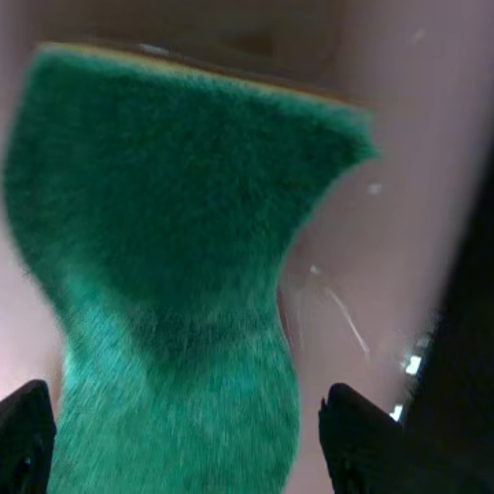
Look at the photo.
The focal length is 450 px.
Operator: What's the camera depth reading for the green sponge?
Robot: 0.106 metres
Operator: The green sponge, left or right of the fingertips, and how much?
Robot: right by 0.003 metres
